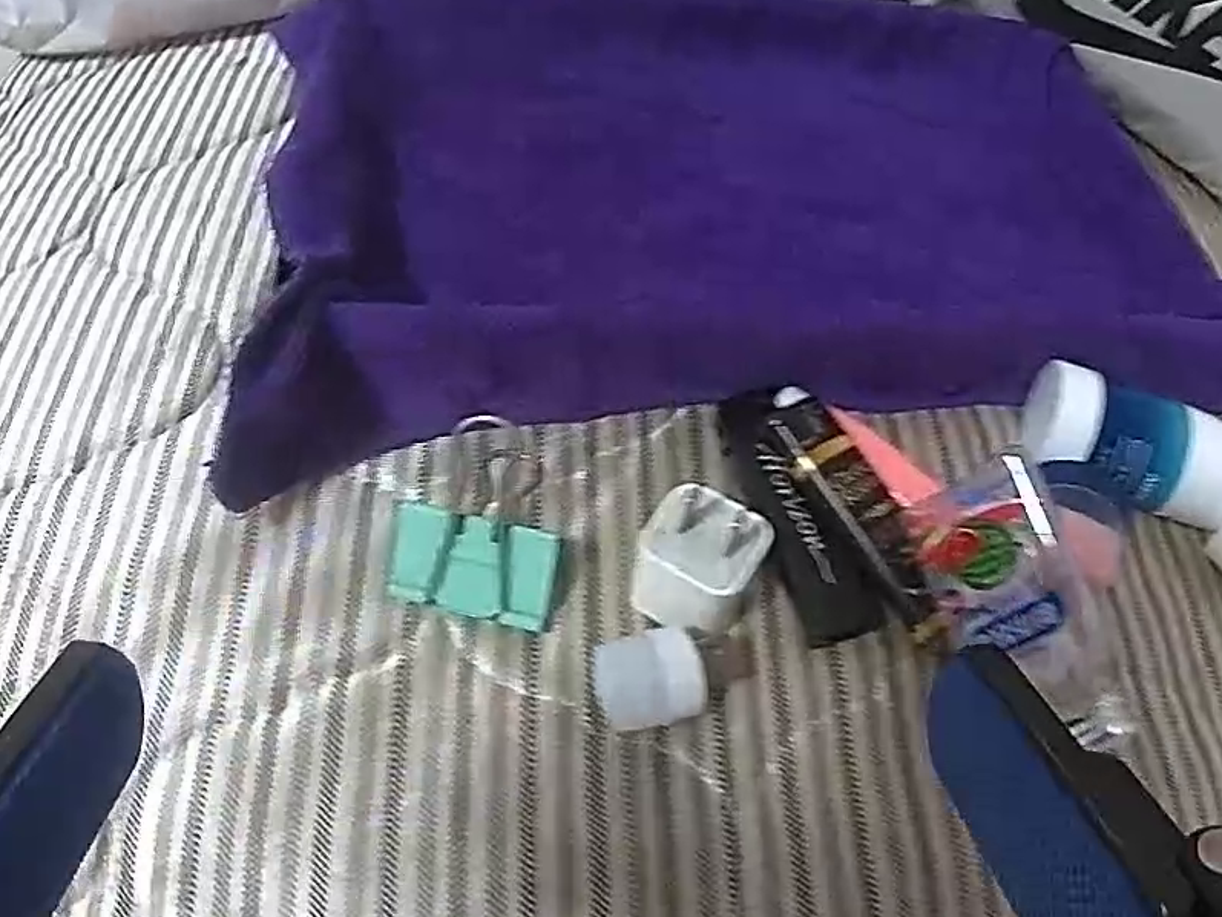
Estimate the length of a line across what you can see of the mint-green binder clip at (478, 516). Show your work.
Physical size ~ 3.8 cm
Endpoints: (410, 501), (552, 533)
Size in the image = sqrt((552 - 410)**2 + (533 - 501)**2) = 146 px
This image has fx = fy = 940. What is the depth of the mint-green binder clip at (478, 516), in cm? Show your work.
Depth = focal length * physical size / size in the image = 940 * 3.8 / 146 = 24.5 cm
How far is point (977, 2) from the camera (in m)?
0.409
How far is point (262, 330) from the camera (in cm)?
23.5
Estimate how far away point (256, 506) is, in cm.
25.8
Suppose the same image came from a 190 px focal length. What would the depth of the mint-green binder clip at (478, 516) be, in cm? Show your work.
Depth = focal length * physical size / size in the image = 190 * 3.8 / 146 = 4.9 cm
